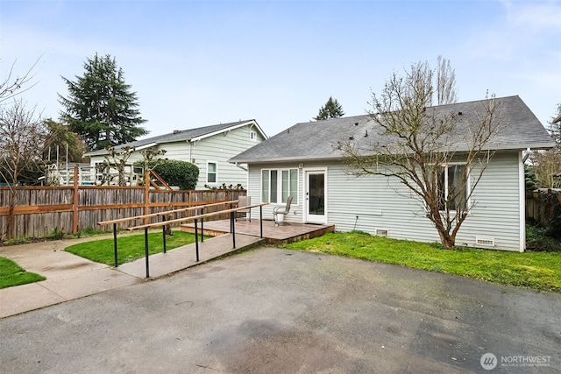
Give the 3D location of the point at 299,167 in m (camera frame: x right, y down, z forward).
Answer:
(0.68, -0.69, 10.30)

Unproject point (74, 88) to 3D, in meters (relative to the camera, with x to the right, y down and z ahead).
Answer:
(-20.77, -9.92, 28.94)

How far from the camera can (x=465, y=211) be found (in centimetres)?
687

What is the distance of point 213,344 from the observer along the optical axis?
2816 millimetres

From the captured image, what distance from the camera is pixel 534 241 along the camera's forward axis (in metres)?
7.75

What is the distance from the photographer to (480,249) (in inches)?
290

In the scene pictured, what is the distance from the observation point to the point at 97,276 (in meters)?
4.96

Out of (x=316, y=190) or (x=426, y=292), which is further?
(x=316, y=190)

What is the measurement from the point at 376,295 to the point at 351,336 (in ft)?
4.37

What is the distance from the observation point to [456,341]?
291 centimetres

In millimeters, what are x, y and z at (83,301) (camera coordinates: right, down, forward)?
(-2685, 1567, 3906)

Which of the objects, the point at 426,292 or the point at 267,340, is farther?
the point at 426,292

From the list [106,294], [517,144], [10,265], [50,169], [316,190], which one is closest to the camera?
[106,294]

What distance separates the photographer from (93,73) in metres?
29.3

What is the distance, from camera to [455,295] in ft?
13.7

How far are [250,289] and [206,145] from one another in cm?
1172

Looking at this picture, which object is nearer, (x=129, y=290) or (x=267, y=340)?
(x=267, y=340)

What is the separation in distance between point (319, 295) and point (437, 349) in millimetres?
1696

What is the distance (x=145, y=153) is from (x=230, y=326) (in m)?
10.8

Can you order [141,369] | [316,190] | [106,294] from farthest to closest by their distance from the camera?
1. [316,190]
2. [106,294]
3. [141,369]

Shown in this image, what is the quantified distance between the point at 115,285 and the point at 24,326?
1376 mm

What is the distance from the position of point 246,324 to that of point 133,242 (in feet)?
18.9

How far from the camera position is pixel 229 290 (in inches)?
171
